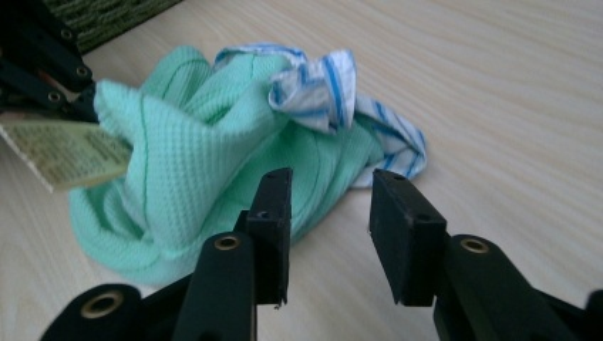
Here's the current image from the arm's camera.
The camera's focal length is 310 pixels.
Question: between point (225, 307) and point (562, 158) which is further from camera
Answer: point (562, 158)

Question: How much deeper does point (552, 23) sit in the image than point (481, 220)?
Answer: around 6.2cm

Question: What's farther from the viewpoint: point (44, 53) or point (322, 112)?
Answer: point (44, 53)

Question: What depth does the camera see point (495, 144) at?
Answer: around 17.0cm

